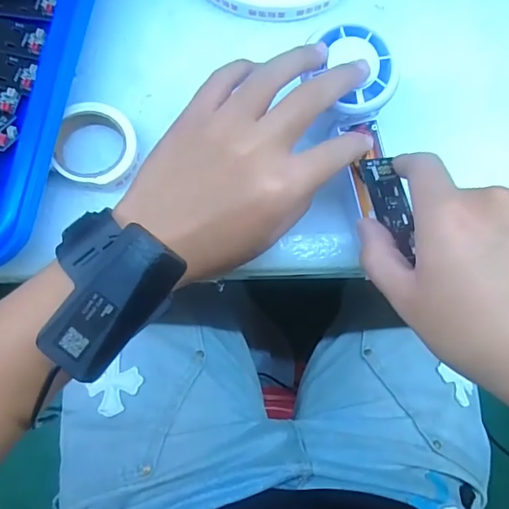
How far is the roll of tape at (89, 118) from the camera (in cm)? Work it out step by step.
Endpoints: (96, 102), (96, 186)
Physical size ≈ 5.5 cm
Size in pixels = 186 − 102 = 84 px
Focal length ≈ 480 px
Distance from the camera = focal length × physical size ÷ size in pixels = 480 × 5.5 ÷ 84 = 31.4 cm
